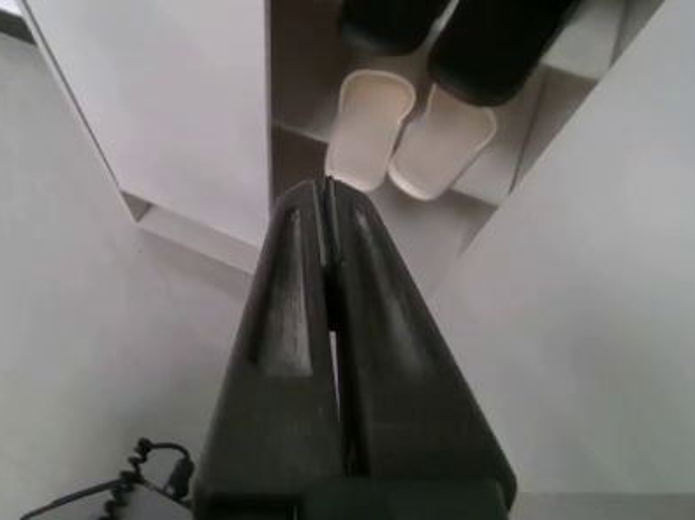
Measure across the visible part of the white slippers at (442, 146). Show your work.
Real span ≈ 9.2 cm
Opposite edges: (407, 125), (470, 164)
Apparent span = √((470 − 407)² + (164 − 125)²) = 74 px
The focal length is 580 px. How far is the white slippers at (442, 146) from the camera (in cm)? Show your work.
Distance from the camera = focal length × real span / apparent span = 580 × 9.2 / 74 = 72.1 cm
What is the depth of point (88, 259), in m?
1.104
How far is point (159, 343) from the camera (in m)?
1.036
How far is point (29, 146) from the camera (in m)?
1.205
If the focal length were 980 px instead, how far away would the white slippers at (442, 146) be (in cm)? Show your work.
Distance from the camera = focal length × real span / apparent span = 980 × 9.2 / 74 = 121.8 cm
